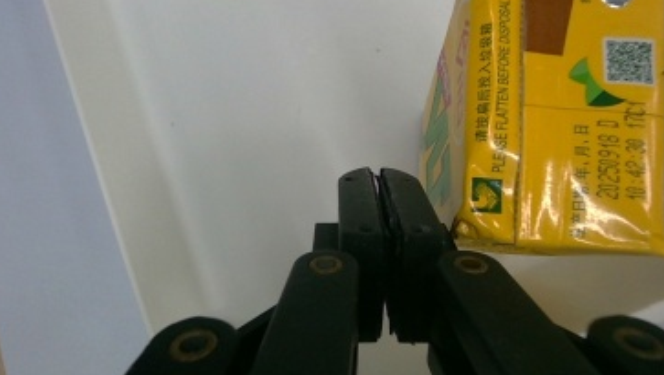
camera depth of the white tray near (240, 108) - 203 mm
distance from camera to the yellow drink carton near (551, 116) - 75 mm
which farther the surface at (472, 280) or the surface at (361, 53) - The surface at (361, 53)
